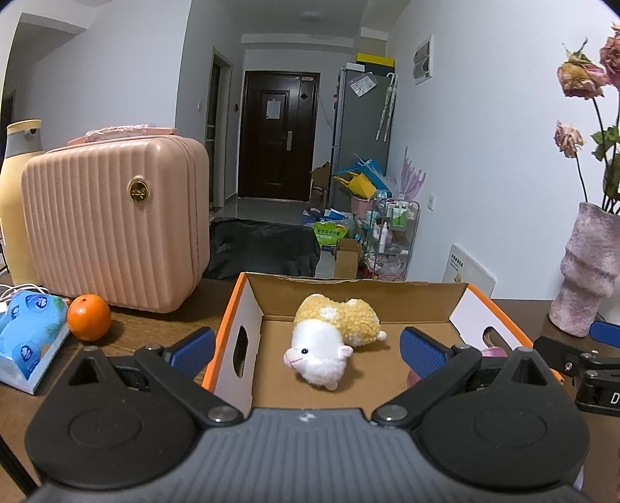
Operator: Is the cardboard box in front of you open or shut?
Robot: The cardboard box is open at the top.
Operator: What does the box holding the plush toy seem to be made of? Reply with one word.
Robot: Cardboard
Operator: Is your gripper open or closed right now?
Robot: My gripper is open, with its two blue-tipped fingers spread wide apart.
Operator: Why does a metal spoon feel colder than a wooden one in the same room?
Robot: Metal conducts heat away from your hand faster than wood does, so it feels colder.
Operator: does the brown desk at x=155, y=319 sit further than 0.67 meters away from the lens
Yes or no?
Robot: No.
